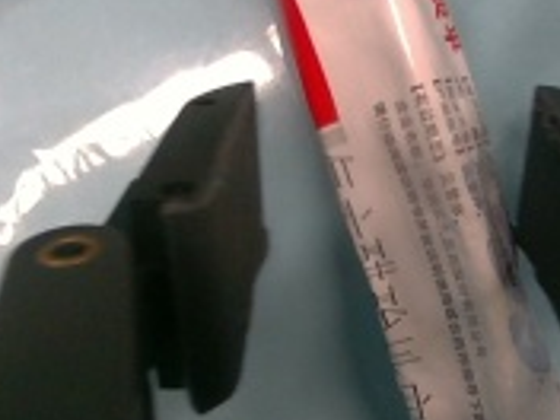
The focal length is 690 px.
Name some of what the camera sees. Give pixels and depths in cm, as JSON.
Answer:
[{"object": "white tube", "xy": [421, 240], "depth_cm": 8.9}]

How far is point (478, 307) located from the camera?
0.285 ft

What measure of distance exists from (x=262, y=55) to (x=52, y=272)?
0.05 meters

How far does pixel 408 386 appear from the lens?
93 millimetres

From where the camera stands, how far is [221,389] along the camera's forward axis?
0.08 m

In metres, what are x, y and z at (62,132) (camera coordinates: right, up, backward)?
(-0.033, 0.012, -0.109)

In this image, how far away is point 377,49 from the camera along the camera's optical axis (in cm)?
8.8

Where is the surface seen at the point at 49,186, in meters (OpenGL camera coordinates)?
(-0.035, 0.004, -0.109)

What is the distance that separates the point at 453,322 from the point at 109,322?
1.79 inches

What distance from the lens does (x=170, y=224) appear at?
0.230ft

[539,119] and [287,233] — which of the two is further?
[287,233]

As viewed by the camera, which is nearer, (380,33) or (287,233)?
(380,33)

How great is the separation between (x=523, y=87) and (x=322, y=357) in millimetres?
54

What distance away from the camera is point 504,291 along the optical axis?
0.09 metres

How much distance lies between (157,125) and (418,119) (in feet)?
0.14

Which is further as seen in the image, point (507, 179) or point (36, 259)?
point (507, 179)

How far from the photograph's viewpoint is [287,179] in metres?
0.11

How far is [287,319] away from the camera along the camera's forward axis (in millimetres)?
109
